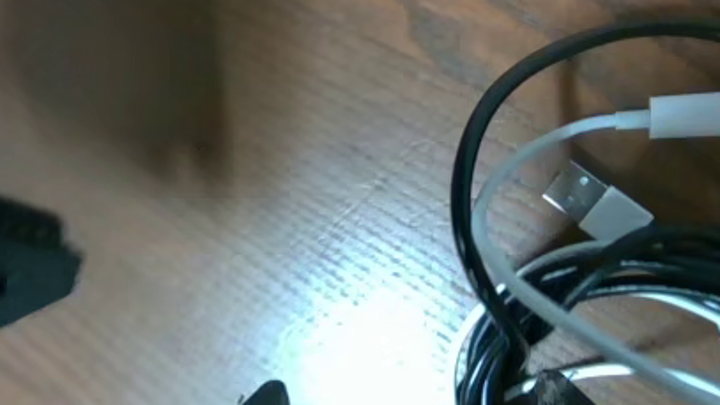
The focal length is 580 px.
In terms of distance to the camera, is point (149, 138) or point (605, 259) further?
point (149, 138)

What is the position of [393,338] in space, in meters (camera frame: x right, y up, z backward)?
(0.011, -0.042, -0.174)

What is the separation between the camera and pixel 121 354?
0.710 ft

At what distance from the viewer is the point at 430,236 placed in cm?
16.6

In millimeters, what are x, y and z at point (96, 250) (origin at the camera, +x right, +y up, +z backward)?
(-96, -18, -215)

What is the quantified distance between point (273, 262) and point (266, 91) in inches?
2.13

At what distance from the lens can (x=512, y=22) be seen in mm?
151

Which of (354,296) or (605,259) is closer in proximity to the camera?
(605,259)

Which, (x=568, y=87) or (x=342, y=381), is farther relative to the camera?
(x=342, y=381)

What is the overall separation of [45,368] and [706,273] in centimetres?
23.6

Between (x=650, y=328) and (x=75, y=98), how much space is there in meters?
0.201

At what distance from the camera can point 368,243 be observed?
173mm

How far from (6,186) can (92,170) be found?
1.73 inches

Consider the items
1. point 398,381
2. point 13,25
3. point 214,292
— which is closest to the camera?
point 398,381

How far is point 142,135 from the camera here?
20.1 centimetres

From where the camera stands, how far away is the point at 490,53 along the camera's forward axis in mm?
154

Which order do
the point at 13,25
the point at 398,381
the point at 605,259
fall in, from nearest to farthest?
1. the point at 605,259
2. the point at 398,381
3. the point at 13,25

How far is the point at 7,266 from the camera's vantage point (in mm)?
148

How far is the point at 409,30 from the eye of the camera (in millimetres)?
162

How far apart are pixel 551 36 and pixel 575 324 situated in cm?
7.4

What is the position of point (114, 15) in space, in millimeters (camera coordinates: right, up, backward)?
(-82, 62, -200)

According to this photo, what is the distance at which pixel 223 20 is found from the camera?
0.184 m

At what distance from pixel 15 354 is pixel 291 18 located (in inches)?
7.04
